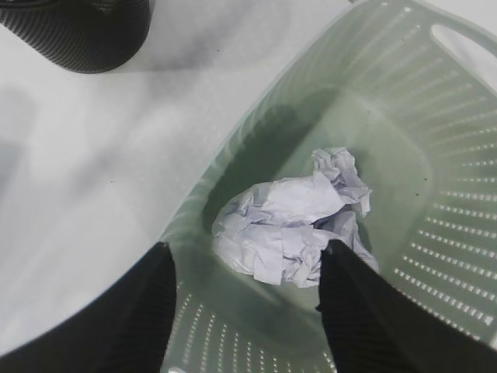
- Suppose the pen holder at <86, 32> gets bumped leftward in the photo. Does that move it toward the centre?
A) no
B) yes
- A)
- To move the green basket at <435, 102> farther from the middle of the picture, which way would it have to go, left or right?
A) left
B) right
- B)
- If the frame stays fixed, which way must the picture move to put the green basket at <435, 102> in the centre, right or left?
A) right
B) left
- B)
